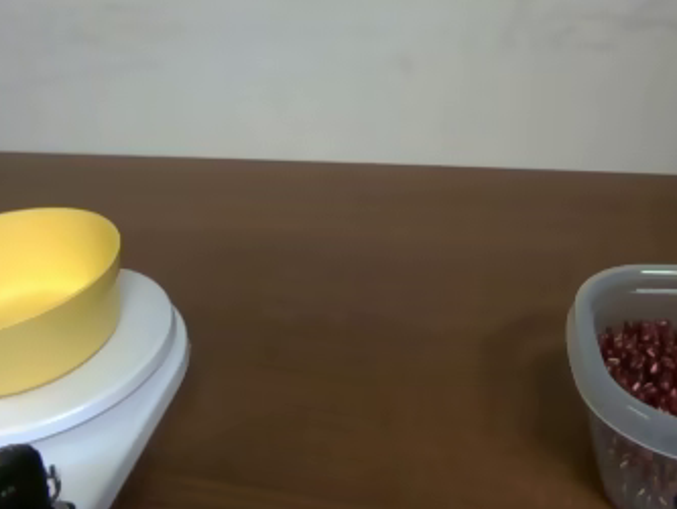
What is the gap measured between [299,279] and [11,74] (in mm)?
408

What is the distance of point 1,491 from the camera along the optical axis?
3.39 inches

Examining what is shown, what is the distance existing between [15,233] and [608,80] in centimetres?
47.0

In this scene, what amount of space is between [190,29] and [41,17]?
0.146 meters

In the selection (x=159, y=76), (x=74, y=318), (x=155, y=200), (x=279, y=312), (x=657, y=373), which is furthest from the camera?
(x=159, y=76)

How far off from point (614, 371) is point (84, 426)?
0.245 metres

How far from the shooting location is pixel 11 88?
672 millimetres

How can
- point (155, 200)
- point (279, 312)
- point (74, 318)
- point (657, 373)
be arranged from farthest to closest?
point (155, 200), point (279, 312), point (74, 318), point (657, 373)

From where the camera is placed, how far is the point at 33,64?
652 mm

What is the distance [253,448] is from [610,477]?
0.167 metres

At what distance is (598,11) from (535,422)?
0.363 meters

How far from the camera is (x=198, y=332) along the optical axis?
0.419 metres

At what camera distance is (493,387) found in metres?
0.357

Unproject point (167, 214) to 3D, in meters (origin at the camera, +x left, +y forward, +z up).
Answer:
(0.143, 0.561, 0.033)

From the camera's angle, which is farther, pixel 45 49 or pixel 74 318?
pixel 45 49

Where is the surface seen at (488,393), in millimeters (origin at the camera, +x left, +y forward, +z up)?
(-81, 354, -75)

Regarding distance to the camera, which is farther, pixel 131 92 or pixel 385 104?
pixel 131 92

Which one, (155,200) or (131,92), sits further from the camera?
(131,92)

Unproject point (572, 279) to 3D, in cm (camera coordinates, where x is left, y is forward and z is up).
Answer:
(-16.0, 44.3, -1.7)

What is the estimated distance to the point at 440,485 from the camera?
0.304 meters

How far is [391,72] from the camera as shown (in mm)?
587

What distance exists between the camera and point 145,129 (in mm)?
664

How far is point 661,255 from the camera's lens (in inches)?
18.22
